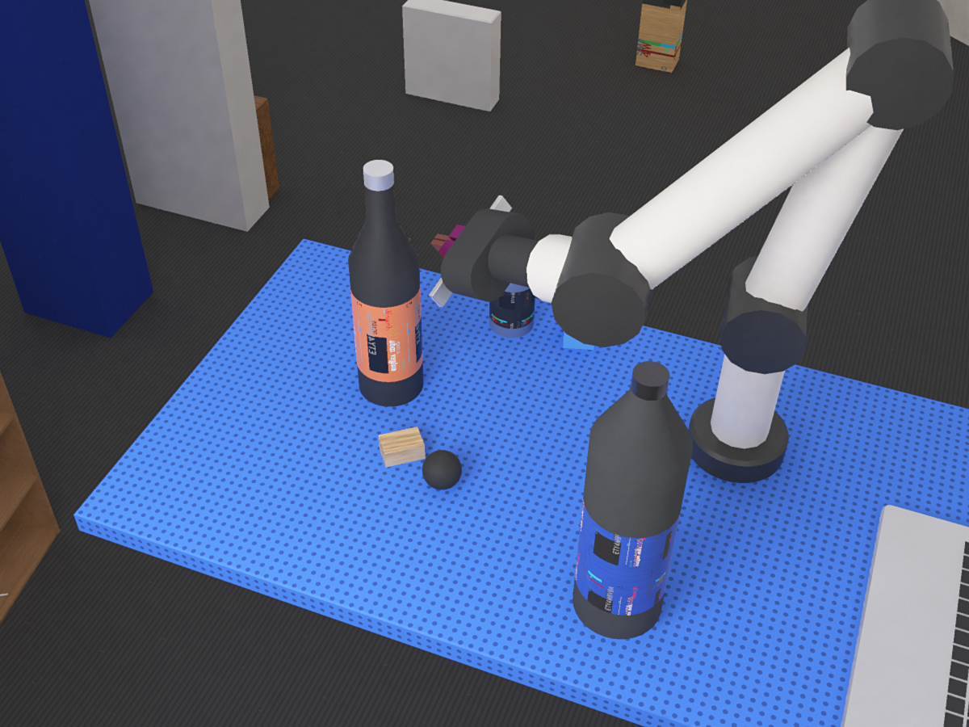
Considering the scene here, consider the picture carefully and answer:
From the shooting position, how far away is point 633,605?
3.574ft

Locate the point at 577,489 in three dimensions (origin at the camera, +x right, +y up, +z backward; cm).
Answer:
(10.1, -13.5, -126.4)

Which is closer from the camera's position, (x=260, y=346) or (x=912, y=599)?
(x=912, y=599)

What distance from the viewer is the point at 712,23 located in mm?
3968

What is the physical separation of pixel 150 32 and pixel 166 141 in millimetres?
304

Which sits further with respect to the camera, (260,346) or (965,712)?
(260,346)

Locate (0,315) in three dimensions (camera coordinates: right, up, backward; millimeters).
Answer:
(-1170, 116, -2833)

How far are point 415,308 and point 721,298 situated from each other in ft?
5.793

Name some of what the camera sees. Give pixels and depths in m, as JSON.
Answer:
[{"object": "bottle", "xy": [631, 507], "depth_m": 0.994}]

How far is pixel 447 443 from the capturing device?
1311mm

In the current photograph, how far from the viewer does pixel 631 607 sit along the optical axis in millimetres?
1092

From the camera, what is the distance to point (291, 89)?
362.1 centimetres

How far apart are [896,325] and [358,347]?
6.261ft

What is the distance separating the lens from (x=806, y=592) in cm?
116.9

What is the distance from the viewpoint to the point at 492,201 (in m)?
3.199

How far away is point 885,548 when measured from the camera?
3.920 feet

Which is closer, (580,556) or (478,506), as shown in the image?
(580,556)

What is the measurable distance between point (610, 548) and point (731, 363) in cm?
27.1
